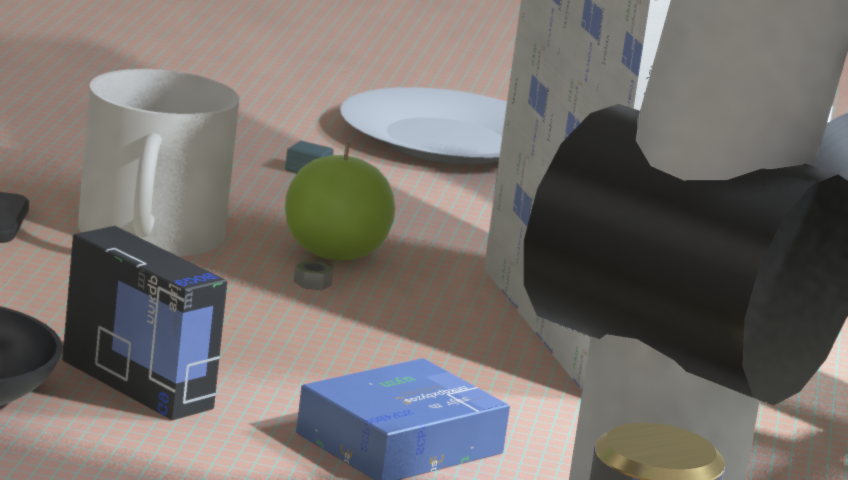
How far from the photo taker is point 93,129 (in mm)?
1662

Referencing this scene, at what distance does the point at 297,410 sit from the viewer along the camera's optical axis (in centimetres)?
147.9

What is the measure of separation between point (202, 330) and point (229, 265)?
0.747 ft

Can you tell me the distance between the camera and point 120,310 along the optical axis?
146.1 centimetres

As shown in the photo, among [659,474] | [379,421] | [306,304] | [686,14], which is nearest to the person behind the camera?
[659,474]

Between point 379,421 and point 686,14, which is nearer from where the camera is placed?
point 686,14

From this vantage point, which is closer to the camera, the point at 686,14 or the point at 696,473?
the point at 696,473

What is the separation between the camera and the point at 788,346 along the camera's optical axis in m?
1.22

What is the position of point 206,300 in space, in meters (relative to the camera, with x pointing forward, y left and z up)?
(1.436, 0.109, -0.030)

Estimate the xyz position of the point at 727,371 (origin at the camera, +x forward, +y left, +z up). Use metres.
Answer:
(1.198, -0.127, -0.055)

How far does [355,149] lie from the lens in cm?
190.1

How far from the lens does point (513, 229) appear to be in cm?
166.2

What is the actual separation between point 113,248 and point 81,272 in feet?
0.09

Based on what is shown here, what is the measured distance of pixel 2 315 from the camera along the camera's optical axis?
4.871 ft

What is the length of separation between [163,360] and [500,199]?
31.1 cm

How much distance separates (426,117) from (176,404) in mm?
570

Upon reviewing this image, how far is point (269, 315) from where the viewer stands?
5.249 ft
